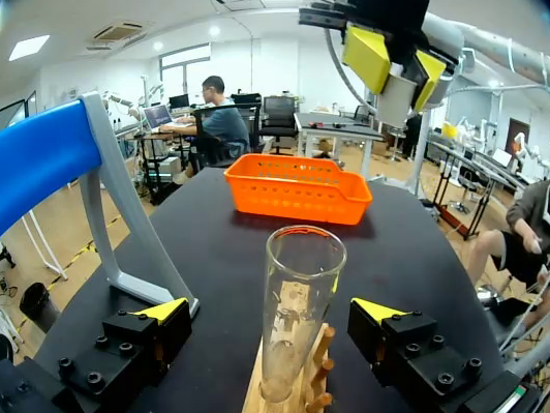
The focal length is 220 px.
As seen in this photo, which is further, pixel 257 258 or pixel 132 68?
pixel 132 68

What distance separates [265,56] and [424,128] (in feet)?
13.014

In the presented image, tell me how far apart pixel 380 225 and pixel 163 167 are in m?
2.463

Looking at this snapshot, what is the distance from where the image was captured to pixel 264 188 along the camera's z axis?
0.416m

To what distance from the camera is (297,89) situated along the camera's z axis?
4.495 meters

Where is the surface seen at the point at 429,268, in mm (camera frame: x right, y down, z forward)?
(285, 107, 318)

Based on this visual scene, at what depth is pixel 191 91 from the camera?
501.2cm

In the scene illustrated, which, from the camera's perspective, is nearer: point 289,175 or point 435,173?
point 289,175

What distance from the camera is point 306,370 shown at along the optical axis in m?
0.174

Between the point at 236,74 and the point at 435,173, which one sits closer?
the point at 435,173

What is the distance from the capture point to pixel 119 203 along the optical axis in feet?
0.556

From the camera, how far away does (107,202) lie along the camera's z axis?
210.8cm

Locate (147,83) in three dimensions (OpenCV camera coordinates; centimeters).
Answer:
(-168.2, -169.5, 224.2)

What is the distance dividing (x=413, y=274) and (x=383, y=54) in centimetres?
33.3

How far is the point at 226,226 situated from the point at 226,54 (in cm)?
563.4

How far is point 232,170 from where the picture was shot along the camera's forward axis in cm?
45.7

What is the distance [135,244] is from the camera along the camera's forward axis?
0.358m
